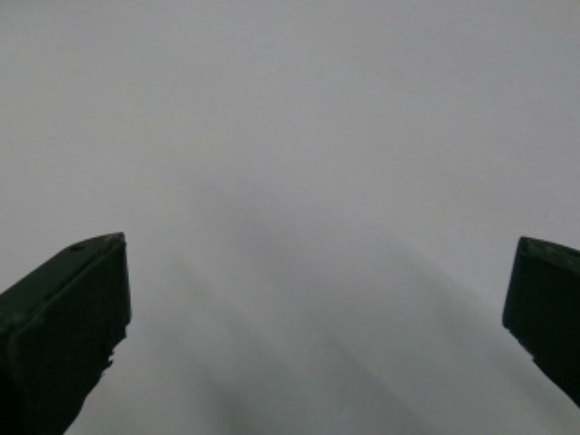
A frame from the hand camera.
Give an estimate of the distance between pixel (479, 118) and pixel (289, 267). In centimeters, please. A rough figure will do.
Roughly 14 cm in a straight line.
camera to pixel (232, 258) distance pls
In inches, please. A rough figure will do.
6 in.
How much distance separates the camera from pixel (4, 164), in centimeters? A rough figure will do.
It's roughly 17 cm from the lens.
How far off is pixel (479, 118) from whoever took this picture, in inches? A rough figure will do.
Looks like 8 in.
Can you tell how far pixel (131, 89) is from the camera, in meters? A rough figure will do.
It's 0.20 m away.
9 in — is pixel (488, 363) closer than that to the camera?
yes
